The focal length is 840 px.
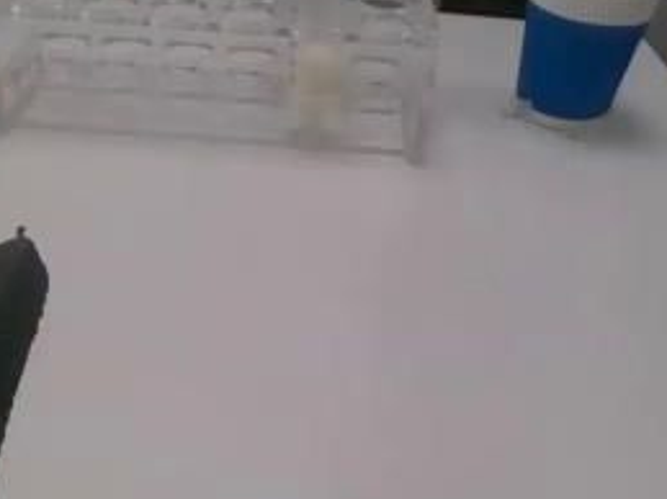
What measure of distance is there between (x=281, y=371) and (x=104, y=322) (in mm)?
77

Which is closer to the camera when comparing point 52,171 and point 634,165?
point 52,171

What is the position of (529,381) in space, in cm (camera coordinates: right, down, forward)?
(7.7, 5.3, 33.3)

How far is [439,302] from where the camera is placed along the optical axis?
37.0 centimetres

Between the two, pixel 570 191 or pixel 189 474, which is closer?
pixel 189 474

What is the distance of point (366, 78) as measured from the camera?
1.617ft

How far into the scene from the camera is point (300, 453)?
0.29m

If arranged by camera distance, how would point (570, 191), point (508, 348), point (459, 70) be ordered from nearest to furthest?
point (508, 348) → point (570, 191) → point (459, 70)

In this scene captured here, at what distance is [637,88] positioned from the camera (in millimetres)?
585

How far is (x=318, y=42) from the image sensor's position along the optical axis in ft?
1.48

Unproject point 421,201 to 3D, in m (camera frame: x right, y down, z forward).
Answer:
(0.045, -0.024, 0.437)

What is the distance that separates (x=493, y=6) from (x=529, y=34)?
221.3cm

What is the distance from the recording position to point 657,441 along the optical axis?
1.028 ft

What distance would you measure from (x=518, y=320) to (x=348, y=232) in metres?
0.09

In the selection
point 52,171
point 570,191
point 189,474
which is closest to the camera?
point 189,474

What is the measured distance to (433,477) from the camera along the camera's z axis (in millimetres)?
288

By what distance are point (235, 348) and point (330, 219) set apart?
107 mm

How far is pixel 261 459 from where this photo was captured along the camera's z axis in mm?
286

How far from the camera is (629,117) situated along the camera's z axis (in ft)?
1.79

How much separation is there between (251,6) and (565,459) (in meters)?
0.30

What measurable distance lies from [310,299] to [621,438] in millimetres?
137

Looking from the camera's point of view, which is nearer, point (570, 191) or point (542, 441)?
point (542, 441)

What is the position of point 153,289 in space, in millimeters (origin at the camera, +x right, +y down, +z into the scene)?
(-78, 18, 357)
